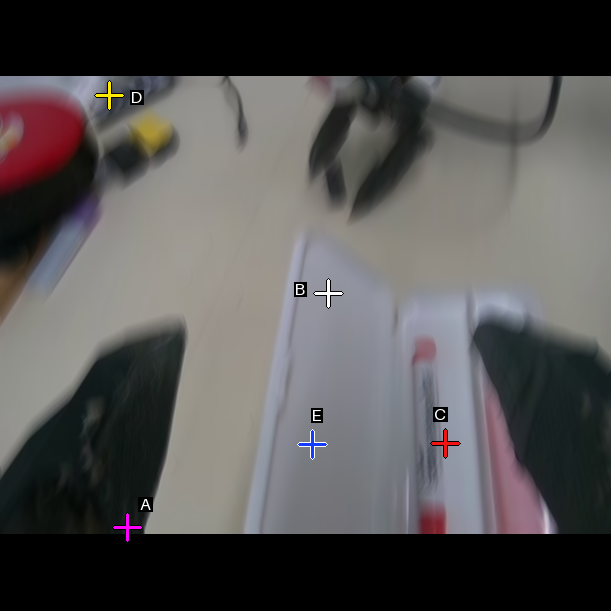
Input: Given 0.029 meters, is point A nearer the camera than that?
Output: Nope.
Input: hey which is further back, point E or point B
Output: point B
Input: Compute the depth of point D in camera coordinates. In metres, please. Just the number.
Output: 0.567
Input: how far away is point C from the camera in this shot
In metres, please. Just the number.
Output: 0.245
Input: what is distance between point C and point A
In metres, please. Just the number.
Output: 0.211
